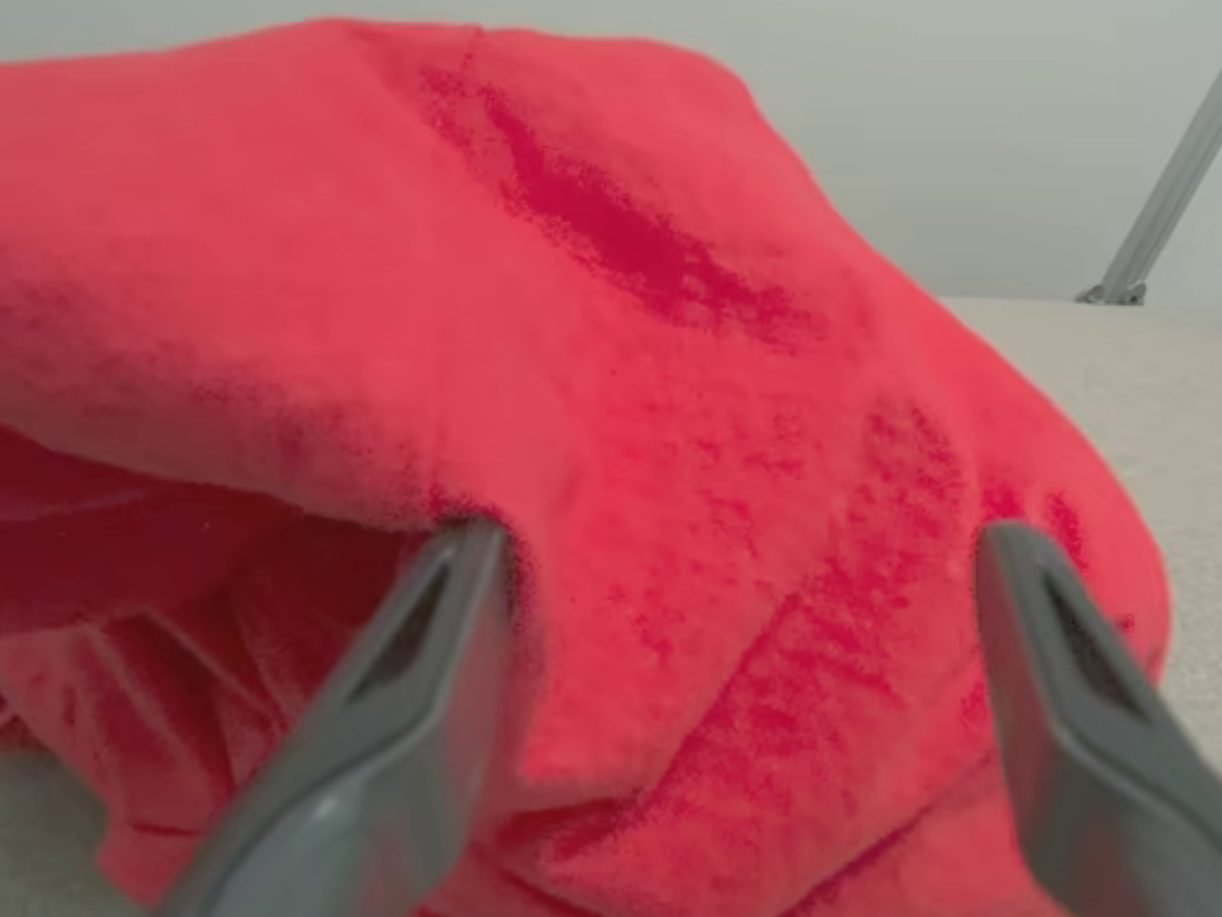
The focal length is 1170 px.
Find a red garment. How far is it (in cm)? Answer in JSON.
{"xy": [34, 352], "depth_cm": 9.3}
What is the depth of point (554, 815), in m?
0.124
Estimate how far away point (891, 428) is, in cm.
13.9
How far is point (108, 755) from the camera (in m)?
0.167
